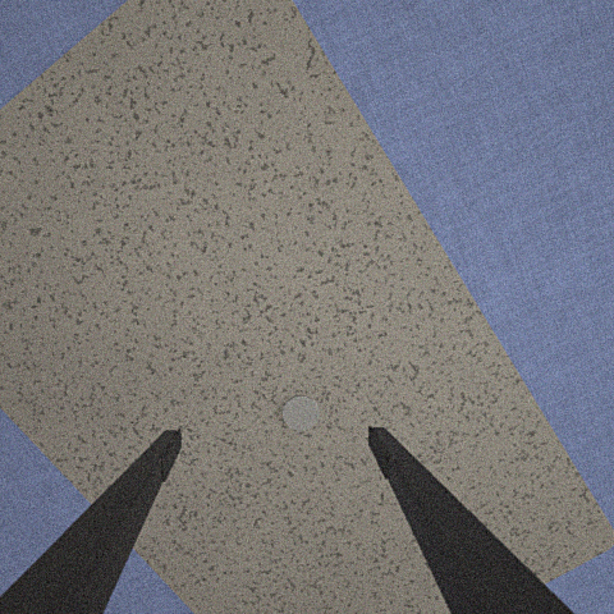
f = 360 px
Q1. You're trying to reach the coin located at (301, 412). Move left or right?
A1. Should be right.

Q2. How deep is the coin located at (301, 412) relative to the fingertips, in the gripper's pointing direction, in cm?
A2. Roughly 6.8 cm ahead of the tips.

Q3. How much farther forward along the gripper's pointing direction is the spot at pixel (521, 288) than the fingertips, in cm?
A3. About 6.7 cm, forward only.

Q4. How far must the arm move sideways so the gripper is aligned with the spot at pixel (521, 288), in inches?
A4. Something like 5.6 in to the right.

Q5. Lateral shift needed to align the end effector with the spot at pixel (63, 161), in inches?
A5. 4.4 in to the left, approximately.

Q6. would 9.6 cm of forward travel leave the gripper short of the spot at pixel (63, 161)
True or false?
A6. False

